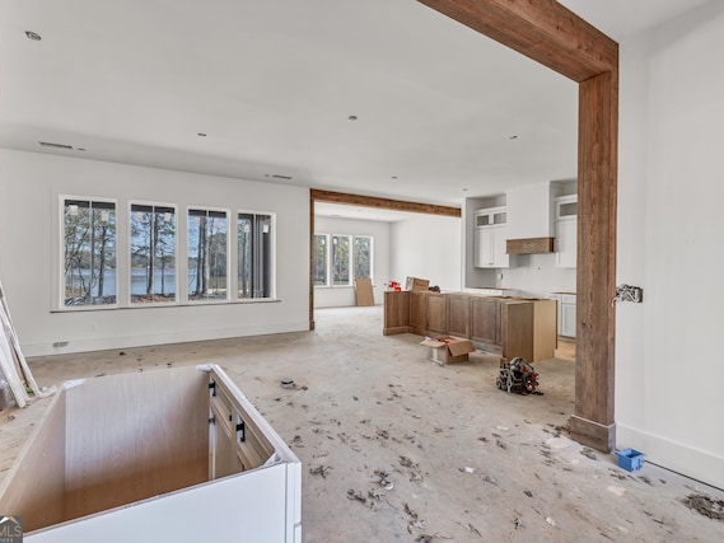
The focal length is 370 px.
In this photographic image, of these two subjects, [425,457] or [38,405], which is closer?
[425,457]

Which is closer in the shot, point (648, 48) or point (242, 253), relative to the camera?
point (648, 48)

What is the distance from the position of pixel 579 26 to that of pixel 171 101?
3304 mm

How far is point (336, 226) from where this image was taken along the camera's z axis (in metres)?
11.4

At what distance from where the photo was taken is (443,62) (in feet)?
9.20

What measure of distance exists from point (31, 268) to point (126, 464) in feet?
15.6

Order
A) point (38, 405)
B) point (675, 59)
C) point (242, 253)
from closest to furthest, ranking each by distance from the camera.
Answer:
point (675, 59) < point (38, 405) < point (242, 253)

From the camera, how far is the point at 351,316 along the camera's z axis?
9481 millimetres

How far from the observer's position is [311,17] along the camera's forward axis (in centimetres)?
227

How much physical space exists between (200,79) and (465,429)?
355cm

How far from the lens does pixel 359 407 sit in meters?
3.40

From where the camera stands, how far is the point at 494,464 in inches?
96.3

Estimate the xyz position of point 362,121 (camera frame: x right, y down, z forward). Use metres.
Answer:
(-0.01, -1.59, 3.93)

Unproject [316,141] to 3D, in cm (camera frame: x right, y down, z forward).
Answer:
(-57, -160, 454)

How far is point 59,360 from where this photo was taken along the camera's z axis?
4.74m

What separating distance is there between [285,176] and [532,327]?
4.50 m

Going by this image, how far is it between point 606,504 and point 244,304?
5762 mm

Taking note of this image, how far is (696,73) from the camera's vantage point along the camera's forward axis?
7.56ft

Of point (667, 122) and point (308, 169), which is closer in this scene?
point (667, 122)

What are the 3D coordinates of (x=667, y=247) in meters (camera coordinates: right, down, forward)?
(1.93, -0.15, 2.42)

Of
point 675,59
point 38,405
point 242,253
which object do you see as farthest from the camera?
point 242,253

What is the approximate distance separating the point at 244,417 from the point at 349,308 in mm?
9840

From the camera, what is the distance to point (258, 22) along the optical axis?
231 cm
